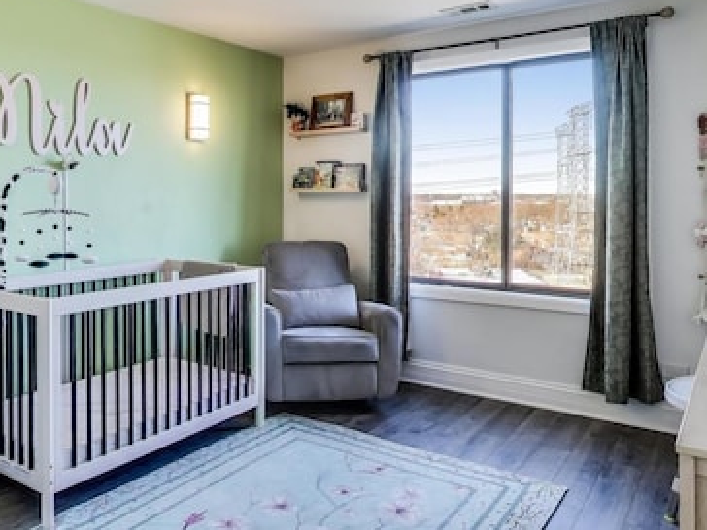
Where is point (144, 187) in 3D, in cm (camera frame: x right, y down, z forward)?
(-126, -47, 356)

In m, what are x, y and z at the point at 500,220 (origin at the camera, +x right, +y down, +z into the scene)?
(0.90, -0.29, 4.11)

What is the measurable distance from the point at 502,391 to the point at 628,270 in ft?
3.53

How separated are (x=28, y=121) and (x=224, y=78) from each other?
1555 millimetres

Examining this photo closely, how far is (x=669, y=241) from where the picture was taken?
360 cm

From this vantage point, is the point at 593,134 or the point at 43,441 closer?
the point at 43,441

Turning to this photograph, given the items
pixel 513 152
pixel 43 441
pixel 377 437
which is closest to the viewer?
pixel 43 441

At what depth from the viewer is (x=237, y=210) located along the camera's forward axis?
432 centimetres

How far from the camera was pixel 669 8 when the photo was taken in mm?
3403

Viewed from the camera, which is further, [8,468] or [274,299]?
[274,299]

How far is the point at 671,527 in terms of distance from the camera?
261 cm

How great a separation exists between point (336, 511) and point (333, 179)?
2.52 metres

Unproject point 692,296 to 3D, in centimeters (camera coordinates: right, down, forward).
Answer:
(173, 15, 357)

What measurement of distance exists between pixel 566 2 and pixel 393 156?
1.30 m

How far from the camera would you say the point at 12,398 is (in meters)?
2.42

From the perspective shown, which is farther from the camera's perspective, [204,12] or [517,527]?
[204,12]

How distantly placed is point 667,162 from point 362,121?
72.2 inches

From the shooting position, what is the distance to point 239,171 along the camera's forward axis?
4315 millimetres

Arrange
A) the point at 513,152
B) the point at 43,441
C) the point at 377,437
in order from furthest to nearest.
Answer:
the point at 513,152
the point at 377,437
the point at 43,441

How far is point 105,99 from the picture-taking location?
10.7ft

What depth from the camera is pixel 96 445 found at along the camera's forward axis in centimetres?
243

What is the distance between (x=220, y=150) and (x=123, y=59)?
3.14 ft

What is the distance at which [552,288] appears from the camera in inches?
157
